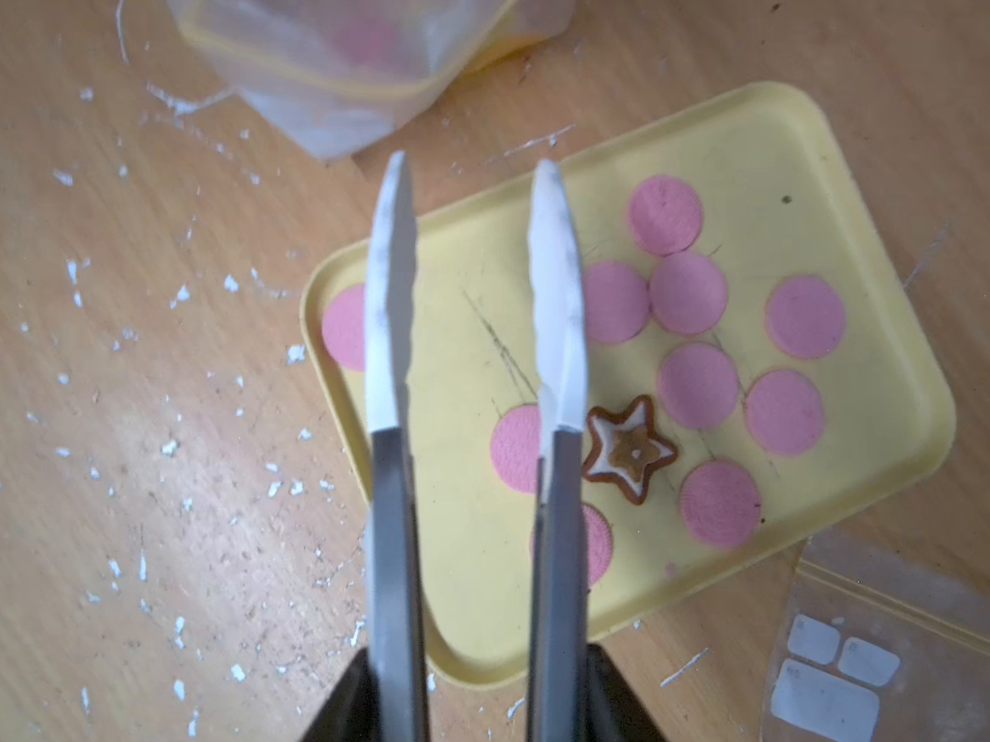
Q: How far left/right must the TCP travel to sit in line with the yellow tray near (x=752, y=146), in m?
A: 0.161 meters right
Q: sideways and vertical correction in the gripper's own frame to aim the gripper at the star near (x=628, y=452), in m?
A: 0.078 meters right / 0.034 meters down
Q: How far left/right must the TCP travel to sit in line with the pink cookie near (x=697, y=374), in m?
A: 0.122 meters right
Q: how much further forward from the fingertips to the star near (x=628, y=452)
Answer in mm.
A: about 135 millimeters
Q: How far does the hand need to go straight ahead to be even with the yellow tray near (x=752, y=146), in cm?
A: about 24.0 centimeters
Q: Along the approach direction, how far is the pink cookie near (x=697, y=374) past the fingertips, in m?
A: about 0.171 meters
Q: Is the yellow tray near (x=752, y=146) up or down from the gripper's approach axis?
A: up
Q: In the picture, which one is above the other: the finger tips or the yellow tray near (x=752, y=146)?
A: the yellow tray near (x=752, y=146)
